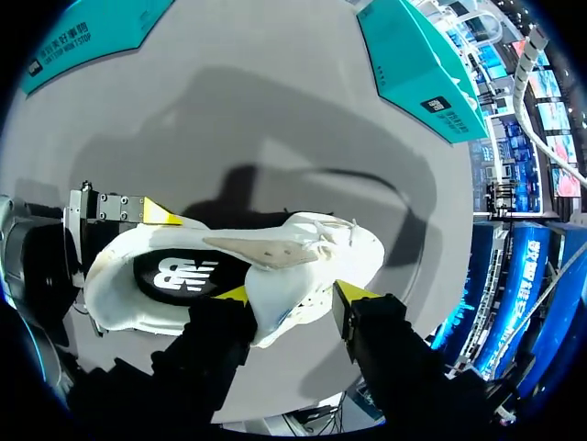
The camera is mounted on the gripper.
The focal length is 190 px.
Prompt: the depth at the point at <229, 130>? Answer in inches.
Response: 7.6

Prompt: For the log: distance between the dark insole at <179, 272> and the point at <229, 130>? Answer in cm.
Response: 15.4

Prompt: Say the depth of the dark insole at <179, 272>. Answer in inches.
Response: 5.4

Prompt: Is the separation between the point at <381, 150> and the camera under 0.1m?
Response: no

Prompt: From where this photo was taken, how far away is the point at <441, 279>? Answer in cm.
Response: 41.0

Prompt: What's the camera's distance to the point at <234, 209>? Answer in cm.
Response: 19.8

